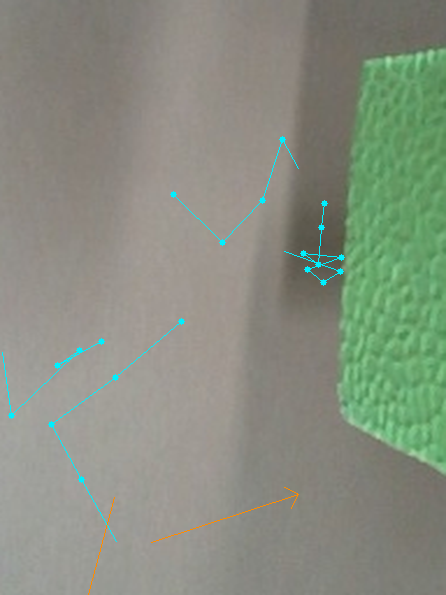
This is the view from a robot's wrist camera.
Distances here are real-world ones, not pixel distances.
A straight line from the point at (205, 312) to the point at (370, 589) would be 0.079 m long.
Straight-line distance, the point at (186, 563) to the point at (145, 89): 0.103 m.
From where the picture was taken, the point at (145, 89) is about 0.186 m away.
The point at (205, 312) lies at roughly 0.197 m from the camera.
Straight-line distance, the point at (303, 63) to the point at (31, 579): 0.123 m.
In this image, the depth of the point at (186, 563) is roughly 0.204 m.
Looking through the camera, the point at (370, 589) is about 0.219 m away.
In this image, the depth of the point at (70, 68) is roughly 0.181 m.
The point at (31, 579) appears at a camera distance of 0.193 m.
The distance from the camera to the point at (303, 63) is 0.196 m.
